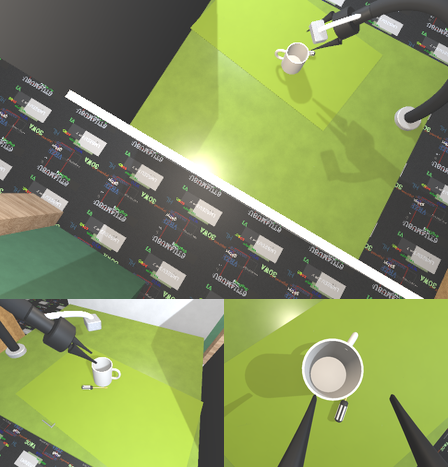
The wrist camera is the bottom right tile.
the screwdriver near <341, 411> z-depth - 231 millimetres
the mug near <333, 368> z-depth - 241 millimetres
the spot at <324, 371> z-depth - 238 millimetres
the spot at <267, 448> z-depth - 228 millimetres
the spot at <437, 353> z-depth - 279 millimetres
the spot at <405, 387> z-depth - 268 millimetres
